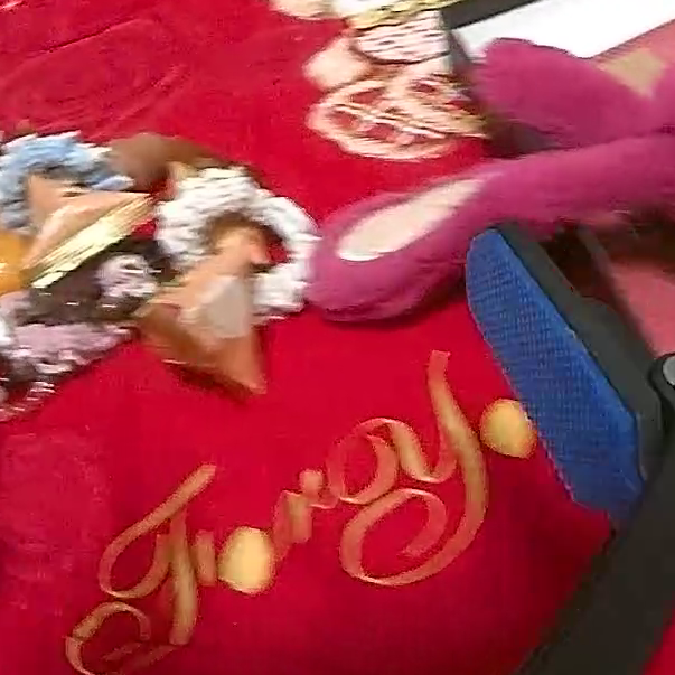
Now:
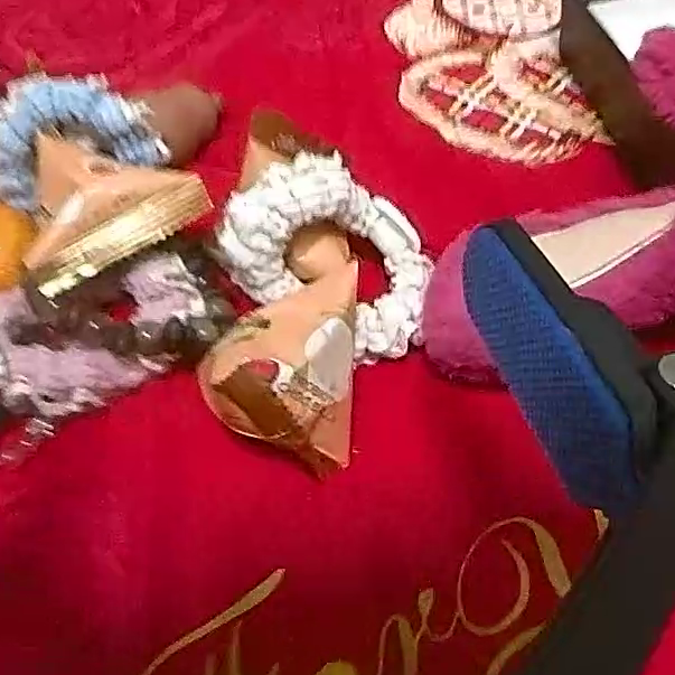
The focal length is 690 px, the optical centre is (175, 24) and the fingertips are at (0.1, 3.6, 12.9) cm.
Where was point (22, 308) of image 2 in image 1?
[26, 302]
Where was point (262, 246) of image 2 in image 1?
[186, 236]
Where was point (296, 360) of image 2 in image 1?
[197, 304]
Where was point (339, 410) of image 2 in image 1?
[242, 345]
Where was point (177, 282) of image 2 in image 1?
[132, 270]
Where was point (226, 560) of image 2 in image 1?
[173, 464]
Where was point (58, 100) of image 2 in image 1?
[40, 149]
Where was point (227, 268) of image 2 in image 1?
[169, 257]
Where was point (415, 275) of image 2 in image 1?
[306, 251]
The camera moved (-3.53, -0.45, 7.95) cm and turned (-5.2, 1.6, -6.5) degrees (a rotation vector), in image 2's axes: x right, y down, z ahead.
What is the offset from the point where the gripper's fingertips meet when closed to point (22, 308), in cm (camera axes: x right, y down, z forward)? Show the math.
In image 1: (26, 302)
Lens distortion: large, but it mostly cancels out here
Corrected for the turn = (26, 302) rotated by (5.2, -1.6, 6.5) degrees = (-16, 214)
Shift in y = 214 − 308 = -94 px
Pixels from centre = 214 − 24 = 190 px
Depth = (focal length × move down − pixels from centre × move ahead) ÷ shift = (690 × (-0.45) − 190 × 7.95) ÷ (-94) = (-310.5 − 1510.5) ÷ (-94) = -1821 ÷ (-94) = 19.4 cm
Right of the camera ≈ -4.6 cm
Down from the camera ≈ 8.7 cm
From the fingertips = (right, down, depth) − fingertips = (-4.6, 8.7, 19.4) − (0.1, 3.6, 12.9) = (-4.7, 5.1, 6.5) cm
Is that point where the fingertips would close? no
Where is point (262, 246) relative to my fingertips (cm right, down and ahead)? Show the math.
In image 1: (186, 236)
Lens distortion: small
Corrected for the turn = (186, 236) rotated by (5.2, -1.6, 6.5) degrees = (147, 168)
Shift in x = 147 − 262 = -115 px
Pixels from centre = 147 − 175 = -28 px
Depth = (focal length × move right − pixels from centre × move ahead) ÷ shift = (690 × (-3.53) − (-28) × 7.95) ÷ (-115) = (-2435.7 − (-222.6)) ÷ (-115) = -2213.1 ÷ (-115) = 19.2 cm
Right of the camera ≈ 2.5 cm
Down from the camera ≈ 6.5 cm
From the fingertips = (right, down, depth) − fingertips = (2.5, 6.5, 19.2) − (0.1, 3.6, 12.9) = (2.4, 2.9, 6.3) cm
Is that point where the fingertips would close? no
